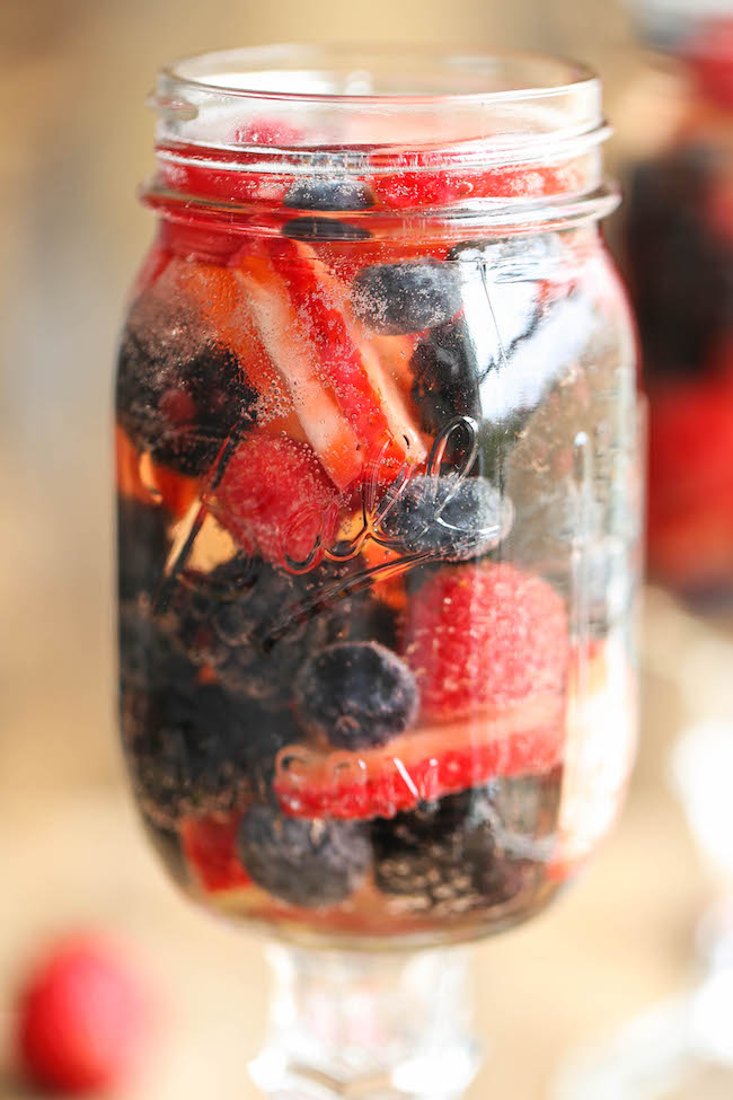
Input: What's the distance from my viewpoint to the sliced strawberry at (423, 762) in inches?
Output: 12.2 inches.
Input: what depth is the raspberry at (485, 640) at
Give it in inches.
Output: 12.2 inches.
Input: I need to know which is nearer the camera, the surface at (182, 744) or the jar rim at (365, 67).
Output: The surface at (182, 744).
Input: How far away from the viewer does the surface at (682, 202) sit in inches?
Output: 17.5 inches.
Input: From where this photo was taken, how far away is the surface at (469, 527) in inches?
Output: 12.0 inches.
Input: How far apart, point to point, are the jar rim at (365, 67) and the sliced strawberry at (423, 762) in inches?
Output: 5.0 inches.
